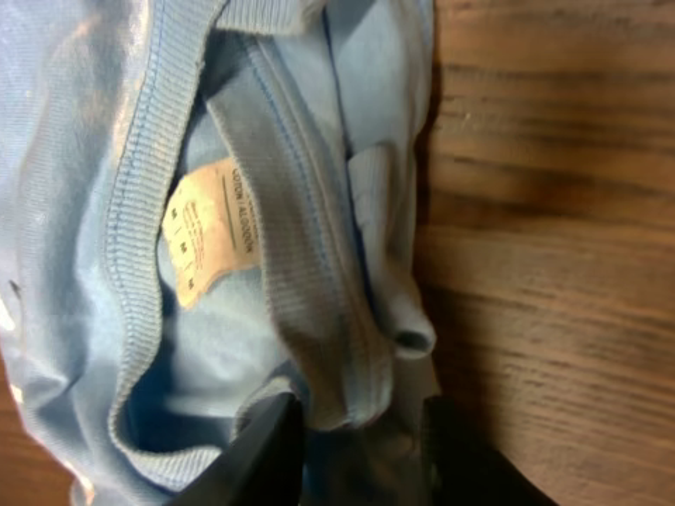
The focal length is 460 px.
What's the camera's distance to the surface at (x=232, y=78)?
Around 0.114 meters.

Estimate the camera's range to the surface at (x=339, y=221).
Depth: 0.114 meters.

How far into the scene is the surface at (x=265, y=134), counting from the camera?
The depth is 0.112 meters.

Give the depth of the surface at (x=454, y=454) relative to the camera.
Maybe 0.068 meters.

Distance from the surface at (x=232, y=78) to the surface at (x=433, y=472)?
roughly 0.098 meters

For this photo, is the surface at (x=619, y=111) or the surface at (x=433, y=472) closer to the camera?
It looks like the surface at (x=433, y=472) is nearer.

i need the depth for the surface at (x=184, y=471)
That's 0.130 meters.

